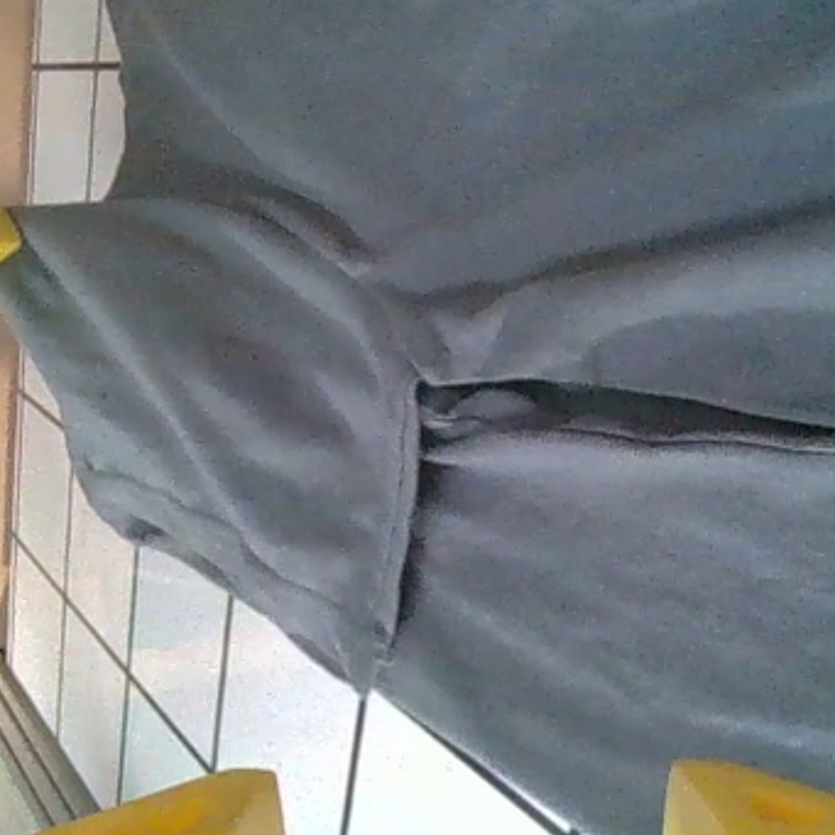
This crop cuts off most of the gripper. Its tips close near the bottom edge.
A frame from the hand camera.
Query: Tell me whether the grey cloth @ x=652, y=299 is left or right of the end effector.
Result: right
Query: How far should the end effector advance along its axis to be level with the grey cloth? (Unit: inches)
Result: 6.1
